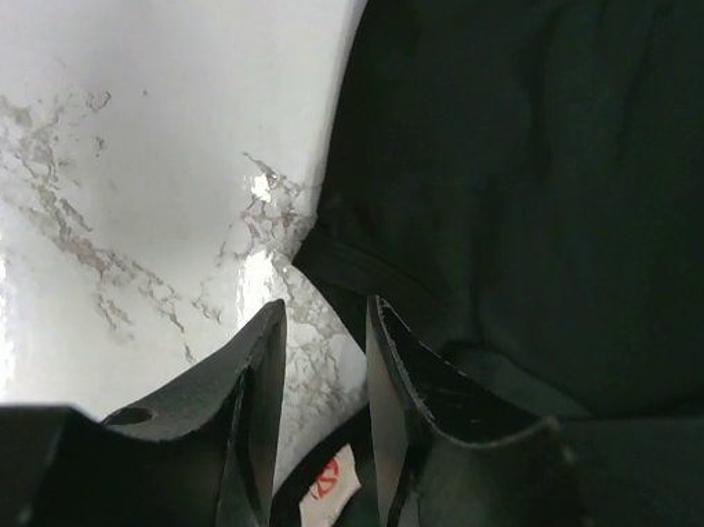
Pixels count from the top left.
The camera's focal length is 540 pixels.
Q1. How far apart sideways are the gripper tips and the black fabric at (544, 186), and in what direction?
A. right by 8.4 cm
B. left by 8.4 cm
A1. A. right by 8.4 cm

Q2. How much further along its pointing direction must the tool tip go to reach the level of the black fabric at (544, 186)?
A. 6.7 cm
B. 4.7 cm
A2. A. 6.7 cm

